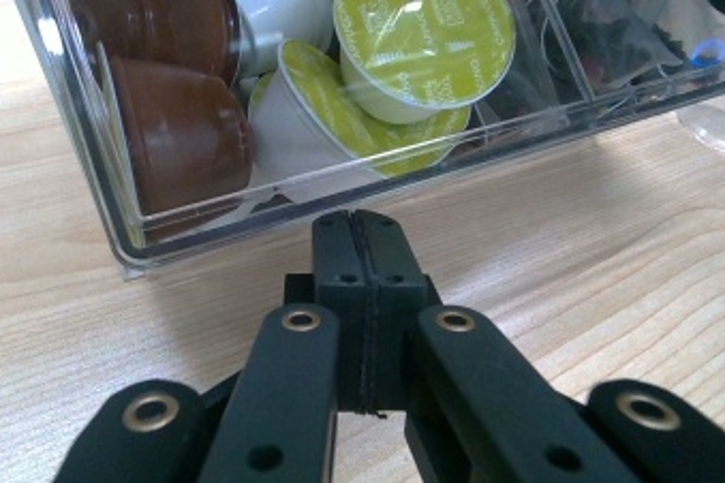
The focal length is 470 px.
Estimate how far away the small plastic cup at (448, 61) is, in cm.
13.6
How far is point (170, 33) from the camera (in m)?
0.127
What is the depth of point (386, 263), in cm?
9.6
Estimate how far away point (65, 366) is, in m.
0.156
